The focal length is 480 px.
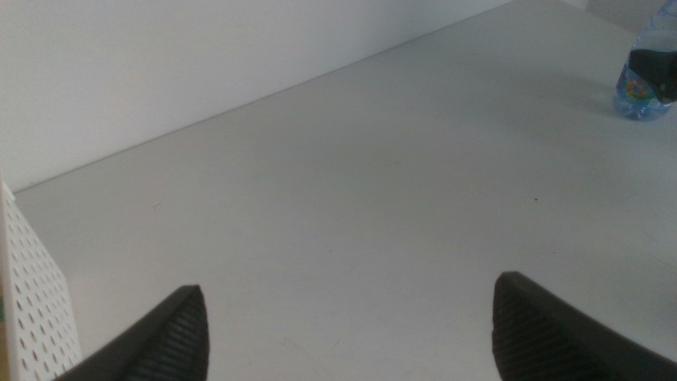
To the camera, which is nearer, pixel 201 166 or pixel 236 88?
pixel 201 166

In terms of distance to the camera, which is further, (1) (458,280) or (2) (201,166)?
(2) (201,166)

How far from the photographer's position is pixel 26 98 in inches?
19.61

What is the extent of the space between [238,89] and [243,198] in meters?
0.172

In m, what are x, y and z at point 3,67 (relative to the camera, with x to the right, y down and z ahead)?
(-0.332, -0.123, 0.467)

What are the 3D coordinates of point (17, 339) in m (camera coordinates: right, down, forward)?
(-0.210, 0.094, 0.308)

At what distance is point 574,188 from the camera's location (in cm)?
50.5

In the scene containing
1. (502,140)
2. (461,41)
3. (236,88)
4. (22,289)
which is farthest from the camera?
(461,41)

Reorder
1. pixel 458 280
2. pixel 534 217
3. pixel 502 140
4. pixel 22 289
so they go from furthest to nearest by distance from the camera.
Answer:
1. pixel 502 140
2. pixel 534 217
3. pixel 458 280
4. pixel 22 289

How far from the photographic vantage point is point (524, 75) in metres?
0.647

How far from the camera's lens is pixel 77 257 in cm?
49.3

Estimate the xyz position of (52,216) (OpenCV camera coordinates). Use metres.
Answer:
(-0.324, 0.025, 0.536)

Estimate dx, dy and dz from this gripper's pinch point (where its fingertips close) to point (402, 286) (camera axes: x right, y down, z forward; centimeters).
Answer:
(5.1, 5.7, 32.3)

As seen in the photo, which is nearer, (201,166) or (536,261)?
(536,261)

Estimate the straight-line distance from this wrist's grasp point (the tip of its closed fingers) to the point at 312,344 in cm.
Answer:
30.8

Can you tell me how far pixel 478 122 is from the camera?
59.1 cm

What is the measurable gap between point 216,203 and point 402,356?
26.3cm

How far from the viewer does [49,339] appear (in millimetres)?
371

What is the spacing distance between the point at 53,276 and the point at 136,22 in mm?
270

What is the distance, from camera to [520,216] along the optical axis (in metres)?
0.487

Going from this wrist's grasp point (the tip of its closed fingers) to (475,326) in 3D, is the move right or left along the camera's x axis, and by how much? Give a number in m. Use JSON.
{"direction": "right", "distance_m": 0.109}

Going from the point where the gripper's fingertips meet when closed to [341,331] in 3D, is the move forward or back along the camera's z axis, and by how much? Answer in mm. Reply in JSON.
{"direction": "forward", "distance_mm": 296}

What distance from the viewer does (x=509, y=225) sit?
0.479 metres

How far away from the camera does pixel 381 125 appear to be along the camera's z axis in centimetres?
60.2

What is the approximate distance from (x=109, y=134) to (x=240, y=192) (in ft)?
0.589

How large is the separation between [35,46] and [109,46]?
0.068m

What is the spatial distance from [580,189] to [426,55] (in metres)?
0.307
